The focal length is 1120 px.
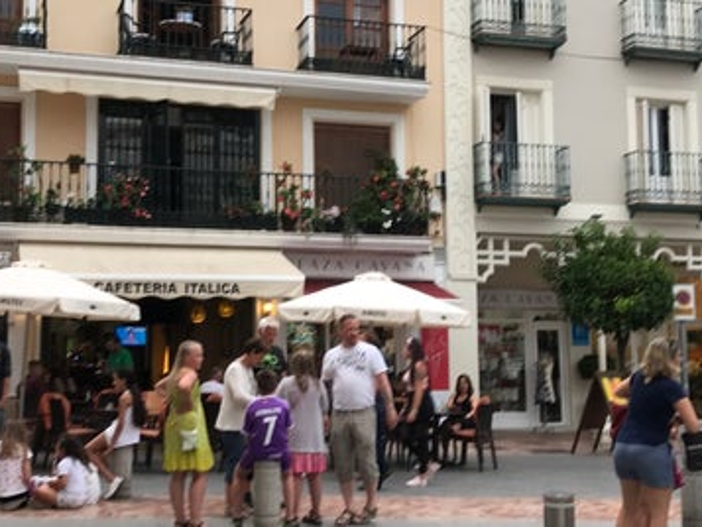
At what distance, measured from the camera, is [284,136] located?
19838 mm

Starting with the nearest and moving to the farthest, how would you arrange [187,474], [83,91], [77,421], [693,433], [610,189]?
[693,433] → [187,474] → [77,421] → [83,91] → [610,189]

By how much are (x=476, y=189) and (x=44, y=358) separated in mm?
8208

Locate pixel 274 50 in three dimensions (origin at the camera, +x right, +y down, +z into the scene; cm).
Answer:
(-135, -375, 1971)

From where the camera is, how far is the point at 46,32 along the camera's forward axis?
1818cm

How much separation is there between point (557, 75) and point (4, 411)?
12489 millimetres

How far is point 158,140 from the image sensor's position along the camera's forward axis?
62.9 feet

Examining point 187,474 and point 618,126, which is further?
point 618,126

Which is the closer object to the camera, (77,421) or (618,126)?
(77,421)

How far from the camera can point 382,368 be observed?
34.0 ft

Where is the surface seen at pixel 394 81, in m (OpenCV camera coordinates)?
(0.76, -3.20, 19.71)

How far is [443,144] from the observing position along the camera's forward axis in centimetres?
2057

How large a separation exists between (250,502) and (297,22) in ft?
37.5

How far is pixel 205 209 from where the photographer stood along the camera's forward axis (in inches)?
748

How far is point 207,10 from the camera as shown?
65.0ft

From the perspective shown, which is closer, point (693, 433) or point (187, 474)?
point (693, 433)

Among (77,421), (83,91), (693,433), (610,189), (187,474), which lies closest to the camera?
(693,433)

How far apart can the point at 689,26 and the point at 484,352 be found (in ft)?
25.3

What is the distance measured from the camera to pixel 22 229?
58.0 ft

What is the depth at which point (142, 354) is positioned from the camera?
20.4m

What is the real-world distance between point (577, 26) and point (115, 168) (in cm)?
919

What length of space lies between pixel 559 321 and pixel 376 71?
737cm

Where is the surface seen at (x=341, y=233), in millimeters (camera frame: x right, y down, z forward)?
(-170, -525, 19312)
